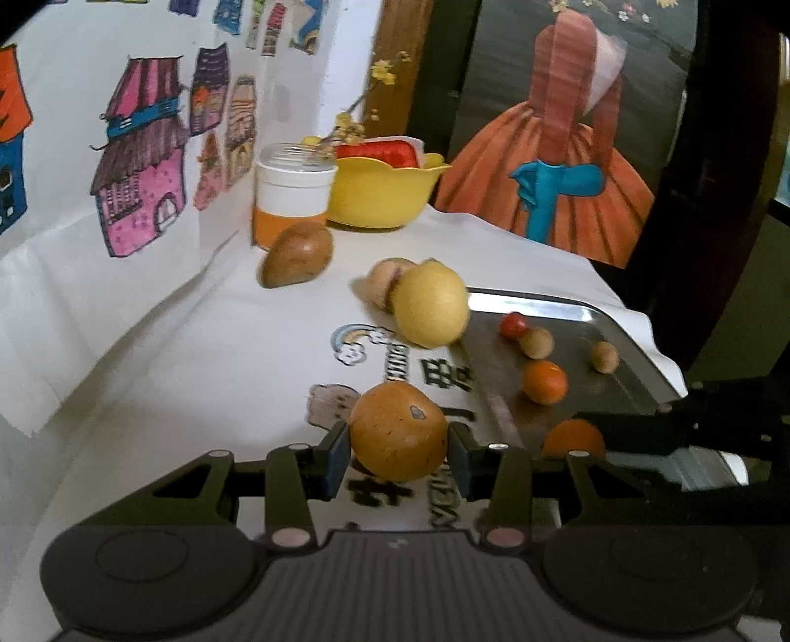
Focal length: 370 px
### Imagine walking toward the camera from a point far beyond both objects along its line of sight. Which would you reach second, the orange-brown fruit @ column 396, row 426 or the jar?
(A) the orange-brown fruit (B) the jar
(A)

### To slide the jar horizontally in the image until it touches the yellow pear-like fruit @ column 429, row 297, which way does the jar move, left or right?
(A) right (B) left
(A)

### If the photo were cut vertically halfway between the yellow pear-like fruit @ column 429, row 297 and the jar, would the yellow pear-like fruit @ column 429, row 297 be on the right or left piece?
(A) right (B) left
(A)

